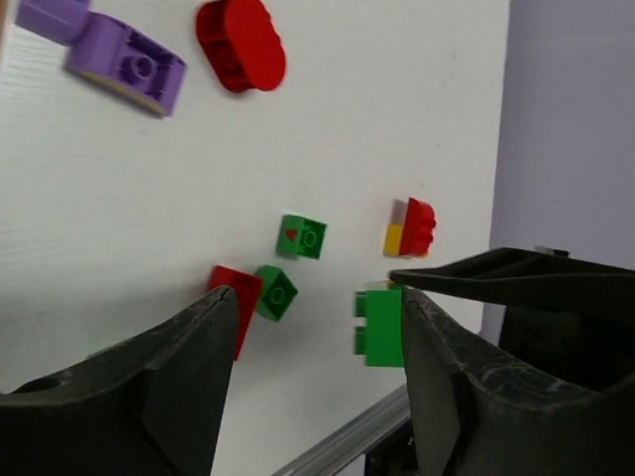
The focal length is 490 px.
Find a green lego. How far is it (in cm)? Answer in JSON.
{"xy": [279, 291], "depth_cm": 38.7}
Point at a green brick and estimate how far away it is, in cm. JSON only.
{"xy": [378, 339], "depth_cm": 19.9}
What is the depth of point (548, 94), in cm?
73.4
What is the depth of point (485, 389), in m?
0.070
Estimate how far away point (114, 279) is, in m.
0.298
